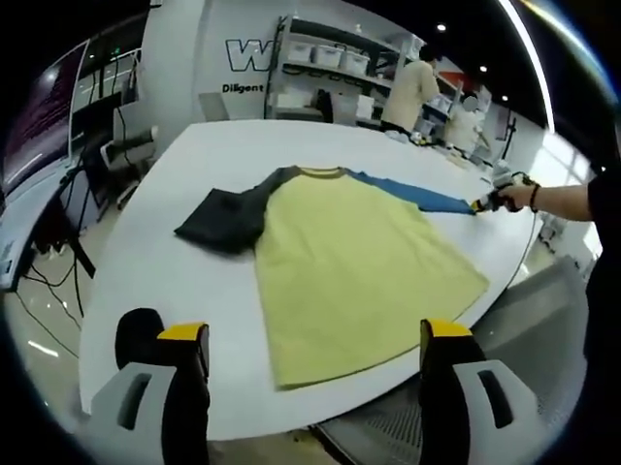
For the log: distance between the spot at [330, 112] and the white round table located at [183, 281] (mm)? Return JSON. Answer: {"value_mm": 2082}
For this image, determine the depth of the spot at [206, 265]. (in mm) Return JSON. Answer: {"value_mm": 231}
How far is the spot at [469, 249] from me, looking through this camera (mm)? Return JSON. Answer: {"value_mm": 351}
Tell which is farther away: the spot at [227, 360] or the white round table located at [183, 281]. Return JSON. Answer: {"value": "white round table located at [183, 281]"}
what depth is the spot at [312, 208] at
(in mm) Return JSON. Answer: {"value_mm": 357}
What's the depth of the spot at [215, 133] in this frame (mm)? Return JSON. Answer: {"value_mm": 701}
